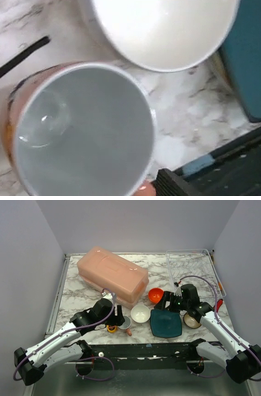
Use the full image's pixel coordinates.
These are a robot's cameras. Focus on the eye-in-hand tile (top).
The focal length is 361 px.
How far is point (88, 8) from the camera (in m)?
0.221
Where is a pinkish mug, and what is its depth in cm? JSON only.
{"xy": [81, 140], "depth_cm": 25.7}
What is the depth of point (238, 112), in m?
0.359
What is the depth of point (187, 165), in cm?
34.7
